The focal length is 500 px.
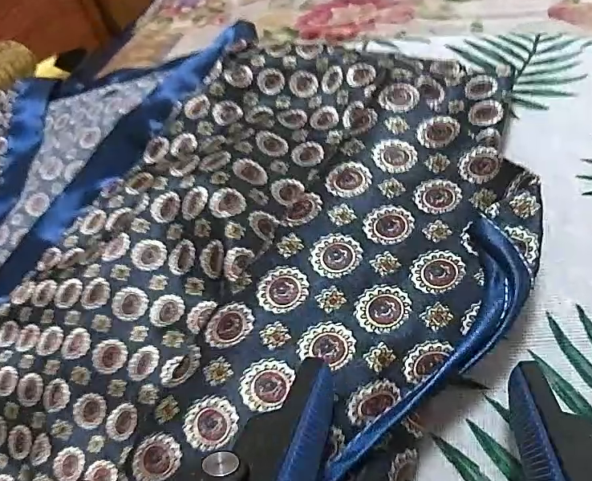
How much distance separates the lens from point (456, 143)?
179mm

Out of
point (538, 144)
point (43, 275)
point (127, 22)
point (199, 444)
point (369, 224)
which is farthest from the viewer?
point (127, 22)

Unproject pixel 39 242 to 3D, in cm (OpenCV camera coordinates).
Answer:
(-15.1, 0.1, 26.1)

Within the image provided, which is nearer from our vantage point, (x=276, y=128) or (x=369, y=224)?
(x=369, y=224)

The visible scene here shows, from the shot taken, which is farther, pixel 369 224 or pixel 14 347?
pixel 14 347

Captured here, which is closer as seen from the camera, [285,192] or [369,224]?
[369,224]

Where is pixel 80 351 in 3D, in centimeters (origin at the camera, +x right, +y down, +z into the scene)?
(-9.4, 4.5, 19.4)

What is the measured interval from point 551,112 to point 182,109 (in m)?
0.20

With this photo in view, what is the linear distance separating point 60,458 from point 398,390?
13.7cm

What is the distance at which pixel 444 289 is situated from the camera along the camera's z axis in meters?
0.14

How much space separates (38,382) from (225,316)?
10.3cm

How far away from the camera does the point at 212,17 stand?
1190mm

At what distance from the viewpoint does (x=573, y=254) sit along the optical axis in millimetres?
149

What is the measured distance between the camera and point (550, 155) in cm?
18.0

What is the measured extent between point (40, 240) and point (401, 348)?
0.23 m

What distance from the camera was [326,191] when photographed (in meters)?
0.18

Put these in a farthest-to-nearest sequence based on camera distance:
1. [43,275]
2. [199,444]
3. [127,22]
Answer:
1. [127,22]
2. [43,275]
3. [199,444]

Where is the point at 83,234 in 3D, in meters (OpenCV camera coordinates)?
(-0.116, -0.004, 0.248)

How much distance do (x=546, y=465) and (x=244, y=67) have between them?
0.25 metres

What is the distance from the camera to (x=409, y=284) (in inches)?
5.64

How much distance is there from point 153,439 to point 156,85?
0.807 feet

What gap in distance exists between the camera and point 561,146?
0.594 ft

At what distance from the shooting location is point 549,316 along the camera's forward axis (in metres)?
0.14
